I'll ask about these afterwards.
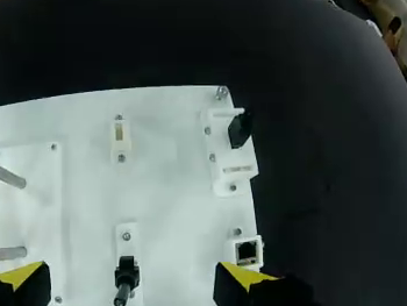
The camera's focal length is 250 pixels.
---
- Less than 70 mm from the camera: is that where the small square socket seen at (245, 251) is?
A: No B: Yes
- A: No
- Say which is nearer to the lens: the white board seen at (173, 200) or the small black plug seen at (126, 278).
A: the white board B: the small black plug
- B: the small black plug
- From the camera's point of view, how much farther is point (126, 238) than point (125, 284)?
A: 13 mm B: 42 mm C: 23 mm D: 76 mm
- B: 42 mm
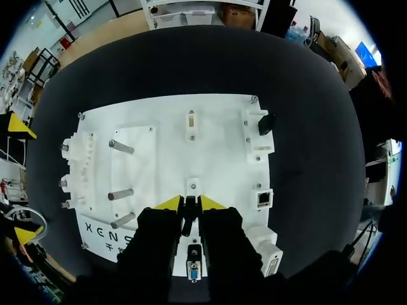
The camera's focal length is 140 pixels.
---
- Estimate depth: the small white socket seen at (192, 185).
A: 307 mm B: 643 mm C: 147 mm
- C: 147 mm
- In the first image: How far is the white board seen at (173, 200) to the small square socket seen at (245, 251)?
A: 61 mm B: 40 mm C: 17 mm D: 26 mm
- A: 61 mm
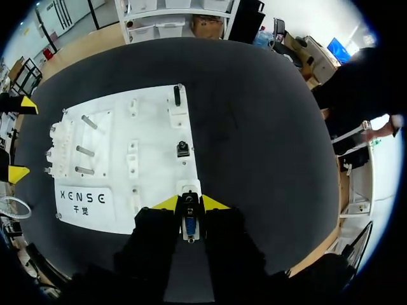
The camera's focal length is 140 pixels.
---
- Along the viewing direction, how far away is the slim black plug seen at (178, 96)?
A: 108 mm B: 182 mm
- B: 182 mm
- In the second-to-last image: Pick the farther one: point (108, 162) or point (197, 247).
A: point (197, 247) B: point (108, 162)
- B: point (108, 162)
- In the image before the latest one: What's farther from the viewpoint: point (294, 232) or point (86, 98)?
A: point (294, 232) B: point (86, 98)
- B: point (86, 98)
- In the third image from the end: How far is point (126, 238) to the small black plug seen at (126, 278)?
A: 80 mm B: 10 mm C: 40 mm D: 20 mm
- C: 40 mm
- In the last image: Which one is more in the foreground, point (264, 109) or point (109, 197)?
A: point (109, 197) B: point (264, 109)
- A: point (109, 197)
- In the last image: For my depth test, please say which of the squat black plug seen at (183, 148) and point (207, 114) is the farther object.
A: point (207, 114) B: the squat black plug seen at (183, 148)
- A: point (207, 114)
